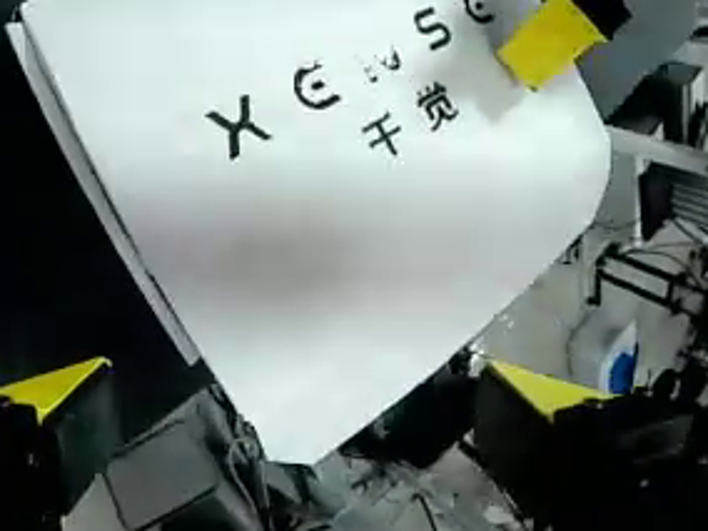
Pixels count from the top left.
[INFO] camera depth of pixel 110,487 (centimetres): 93
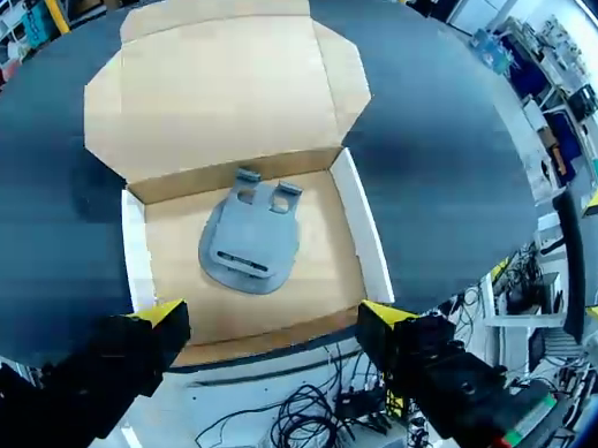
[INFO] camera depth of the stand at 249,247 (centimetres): 19
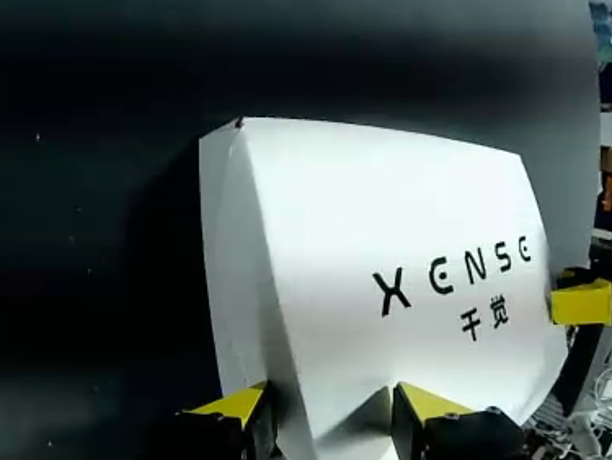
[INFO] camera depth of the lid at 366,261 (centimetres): 11
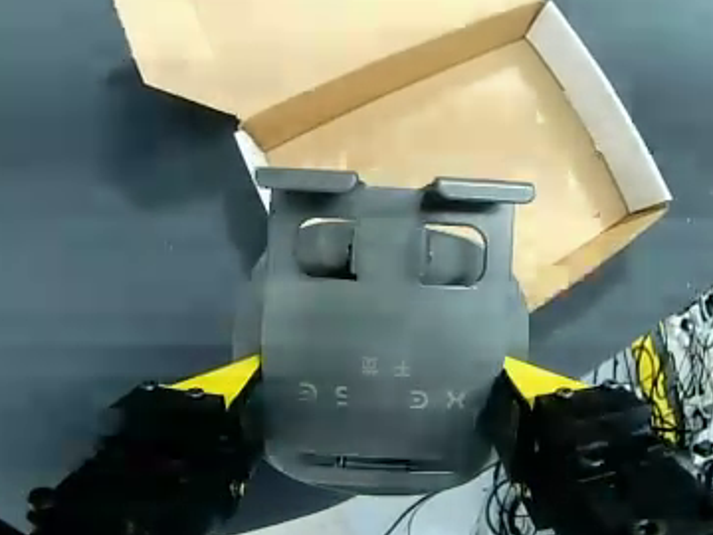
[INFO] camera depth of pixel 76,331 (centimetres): 23
